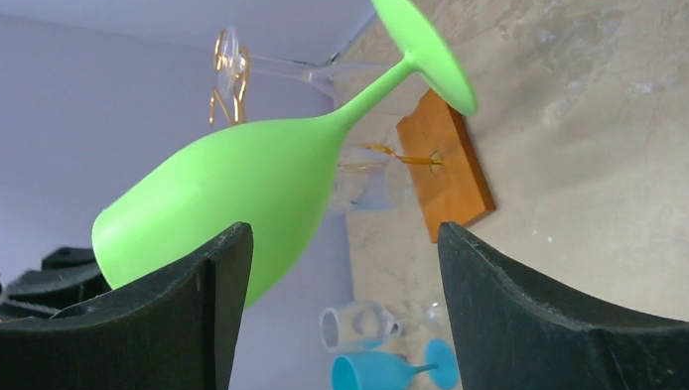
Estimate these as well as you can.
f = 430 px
How far away from the viewer does pixel 351,256 sit?
(1) 90.2 centimeters (2) 43.5 centimeters
=> (1) 90.2 centimeters
Depth estimate for pixel 472,164, please.
(1) 58.0 centimeters (2) 13.5 centimeters (3) 28.0 centimeters (4) 120.1 centimeters
=> (1) 58.0 centimeters
Which of these two is further from the camera: pixel 508,224, pixel 681,50?
(1) pixel 681,50 (2) pixel 508,224
=> (2) pixel 508,224
What distance is pixel 482,306 from the camera at?
(1) 6.0 centimeters (2) 10.1 centimeters (3) 3.6 centimeters
=> (2) 10.1 centimeters
Let me know the depth of pixel 631,44.
(1) 118.6 centimeters (2) 201.9 centimeters (3) 69.7 centimeters (4) 40.9 centimeters
=> (4) 40.9 centimeters
